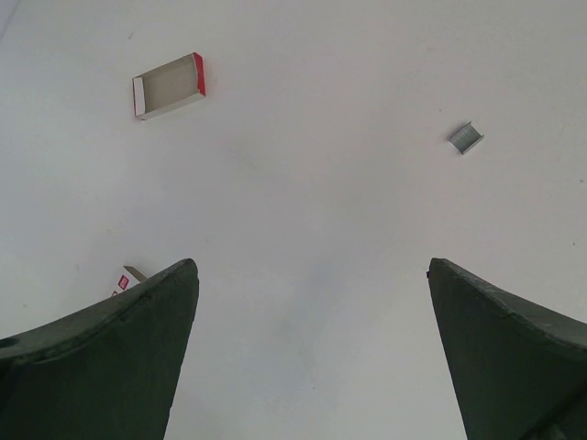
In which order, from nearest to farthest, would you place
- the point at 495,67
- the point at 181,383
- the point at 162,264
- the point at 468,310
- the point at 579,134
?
the point at 468,310, the point at 579,134, the point at 495,67, the point at 181,383, the point at 162,264

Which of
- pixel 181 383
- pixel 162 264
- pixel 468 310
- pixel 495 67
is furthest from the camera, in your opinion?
pixel 162 264

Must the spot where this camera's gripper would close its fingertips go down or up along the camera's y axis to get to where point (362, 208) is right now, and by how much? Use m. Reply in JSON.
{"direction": "up", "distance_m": 0.026}

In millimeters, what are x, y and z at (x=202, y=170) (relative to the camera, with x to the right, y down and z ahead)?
(-74, -41, 328)

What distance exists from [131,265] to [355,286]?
0.640 feet

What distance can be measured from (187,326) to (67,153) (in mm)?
326

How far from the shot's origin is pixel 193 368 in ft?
1.005

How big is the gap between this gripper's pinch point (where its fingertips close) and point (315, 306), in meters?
0.133

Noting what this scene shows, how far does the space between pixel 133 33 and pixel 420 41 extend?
26.7 cm

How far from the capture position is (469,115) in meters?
0.252

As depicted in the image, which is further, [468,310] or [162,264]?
[162,264]

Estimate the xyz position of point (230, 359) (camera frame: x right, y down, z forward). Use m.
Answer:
(-0.046, 0.104, 0.295)

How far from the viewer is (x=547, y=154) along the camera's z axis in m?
0.231

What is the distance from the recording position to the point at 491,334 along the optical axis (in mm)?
95

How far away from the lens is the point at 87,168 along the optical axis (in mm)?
379

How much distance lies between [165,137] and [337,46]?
0.163m

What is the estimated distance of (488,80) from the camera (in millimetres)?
250

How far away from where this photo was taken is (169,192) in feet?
1.109

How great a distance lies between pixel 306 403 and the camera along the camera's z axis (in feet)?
0.879

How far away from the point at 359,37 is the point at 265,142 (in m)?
0.105

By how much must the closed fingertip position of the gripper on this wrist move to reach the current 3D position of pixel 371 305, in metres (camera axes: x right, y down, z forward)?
(0.045, 0.038, 0.111)

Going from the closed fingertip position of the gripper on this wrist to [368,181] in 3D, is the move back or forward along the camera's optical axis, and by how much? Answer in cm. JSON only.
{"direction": "forward", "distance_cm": 12.3}

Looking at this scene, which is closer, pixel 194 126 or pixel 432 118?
pixel 432 118

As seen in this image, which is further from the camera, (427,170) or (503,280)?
(427,170)

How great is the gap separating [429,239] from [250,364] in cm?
15.5

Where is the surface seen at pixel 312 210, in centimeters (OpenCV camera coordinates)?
(1.4, -0.7, 28.6)

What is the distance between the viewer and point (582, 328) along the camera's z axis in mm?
79
